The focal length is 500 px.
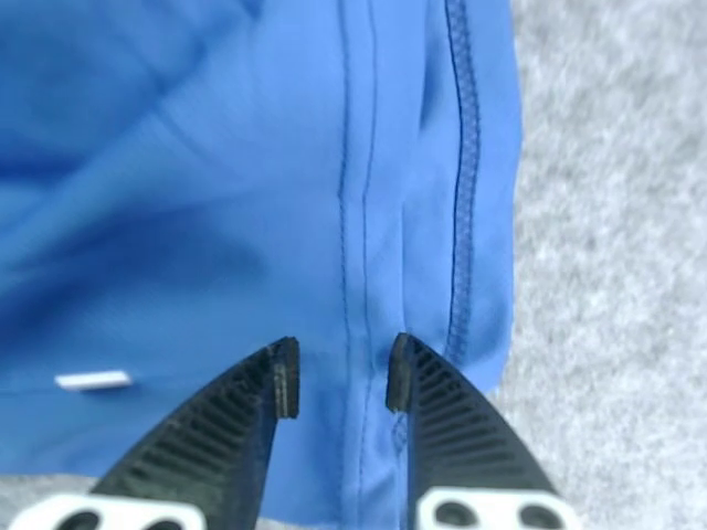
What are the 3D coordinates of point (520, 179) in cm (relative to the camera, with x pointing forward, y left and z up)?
(12.9, -4.5, 2.0)

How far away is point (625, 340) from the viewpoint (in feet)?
0.448

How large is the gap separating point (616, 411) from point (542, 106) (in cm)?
8.6

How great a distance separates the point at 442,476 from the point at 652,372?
0.087 metres

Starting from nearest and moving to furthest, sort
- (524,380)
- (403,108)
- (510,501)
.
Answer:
1. (510,501)
2. (403,108)
3. (524,380)

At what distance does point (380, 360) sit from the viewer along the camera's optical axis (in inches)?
5.12

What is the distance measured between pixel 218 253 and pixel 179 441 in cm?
5.4

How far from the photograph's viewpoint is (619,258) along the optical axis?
133 millimetres

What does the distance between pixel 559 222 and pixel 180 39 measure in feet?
0.350

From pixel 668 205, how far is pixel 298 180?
0.311 ft

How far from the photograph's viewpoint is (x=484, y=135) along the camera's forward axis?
0.121 m

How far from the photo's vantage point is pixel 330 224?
0.417ft

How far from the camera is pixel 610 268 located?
133 millimetres

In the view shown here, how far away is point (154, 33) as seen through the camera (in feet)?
0.411

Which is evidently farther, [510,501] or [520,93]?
[520,93]

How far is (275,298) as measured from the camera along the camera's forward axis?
0.131 meters

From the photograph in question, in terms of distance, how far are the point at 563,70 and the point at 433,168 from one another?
0.134 feet

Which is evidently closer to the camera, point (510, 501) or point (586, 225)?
point (510, 501)

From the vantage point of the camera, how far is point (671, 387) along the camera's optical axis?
138 mm

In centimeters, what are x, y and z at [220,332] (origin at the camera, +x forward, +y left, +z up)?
(13.3, 3.3, -2.0)

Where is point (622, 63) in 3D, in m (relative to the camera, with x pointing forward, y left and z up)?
(0.124, -0.068, 0.048)

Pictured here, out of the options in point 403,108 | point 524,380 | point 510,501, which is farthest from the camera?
point 524,380
